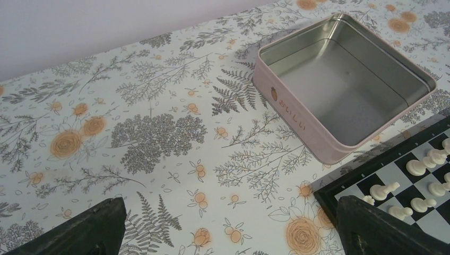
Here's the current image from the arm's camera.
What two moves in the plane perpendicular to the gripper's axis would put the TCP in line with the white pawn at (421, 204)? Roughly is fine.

right 0.22m, down 0.12m

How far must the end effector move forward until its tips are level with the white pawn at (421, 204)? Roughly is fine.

0.13m

